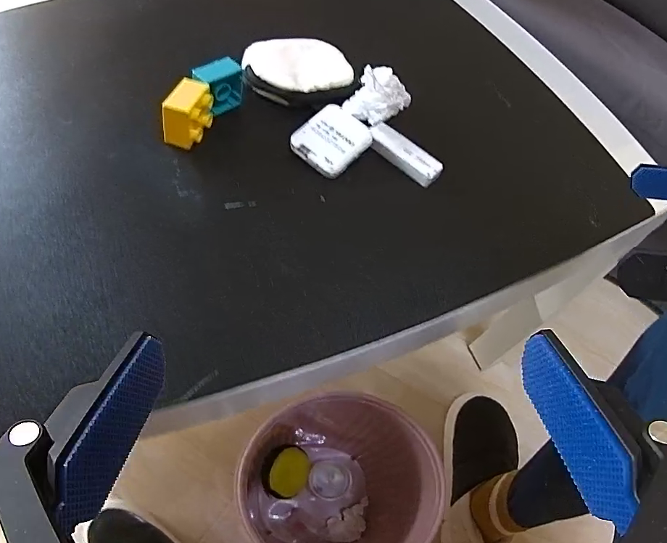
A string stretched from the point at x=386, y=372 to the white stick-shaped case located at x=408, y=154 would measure 473 mm.
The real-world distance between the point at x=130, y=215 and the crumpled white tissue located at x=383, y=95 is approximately 184 mm.
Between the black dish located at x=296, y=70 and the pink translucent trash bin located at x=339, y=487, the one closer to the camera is the black dish.
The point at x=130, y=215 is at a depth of 235 mm.
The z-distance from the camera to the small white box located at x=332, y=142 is 281 mm.
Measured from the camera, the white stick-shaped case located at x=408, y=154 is 292 mm away.
